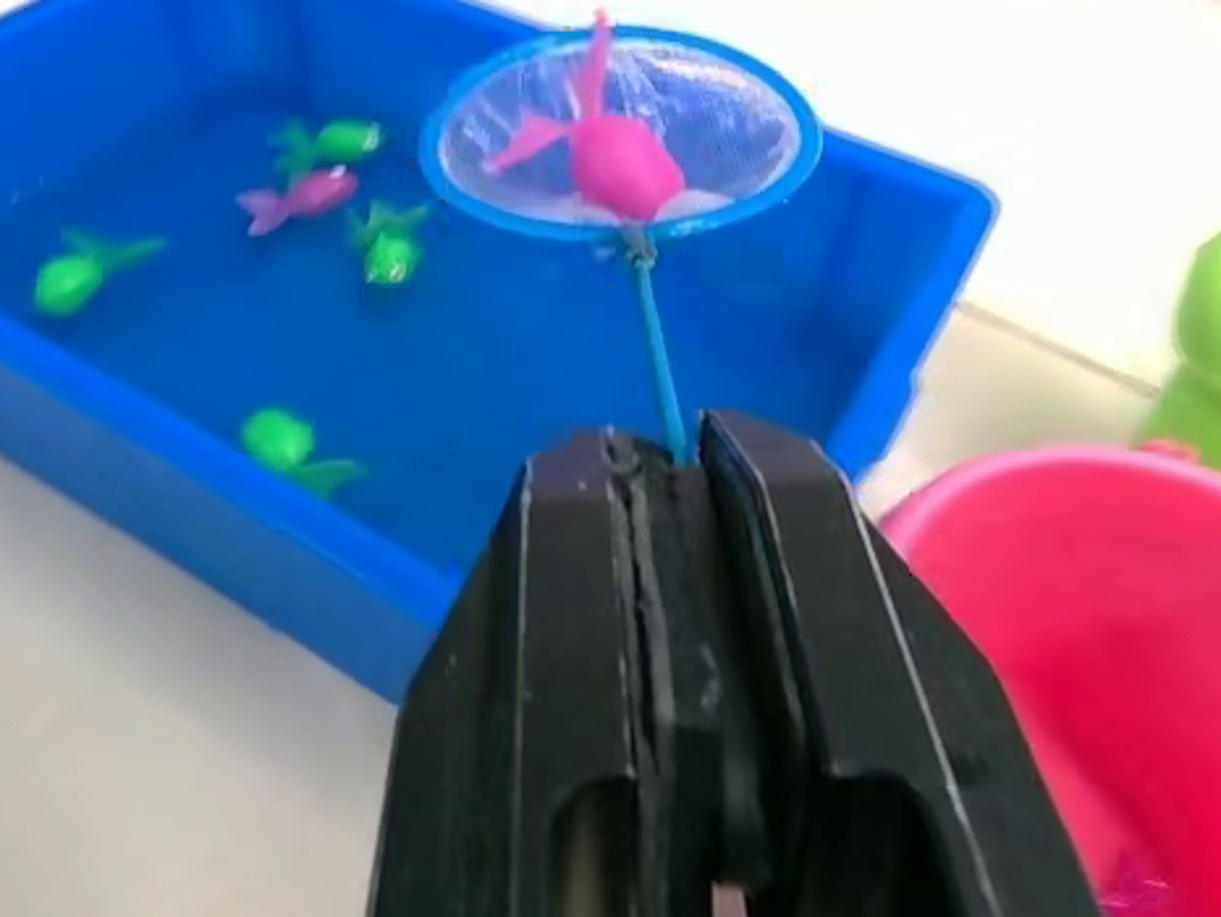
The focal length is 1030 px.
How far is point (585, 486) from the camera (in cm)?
7.3
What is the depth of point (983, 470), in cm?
18.1
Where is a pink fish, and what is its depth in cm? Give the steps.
Pixel: (328, 187)
Opposite edges: (253, 214), (355, 178)
Size in pixels = √((355 - 253)² + (214 - 178)²) = 108 px
Real size ≈ 3.5 cm
Distance = focal length · real size / size in pixels = 1030 · 3.5 / 108 = 33.4 cm
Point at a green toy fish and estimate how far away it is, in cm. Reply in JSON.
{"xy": [381, 237], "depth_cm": 32.6}
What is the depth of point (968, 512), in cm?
18.2
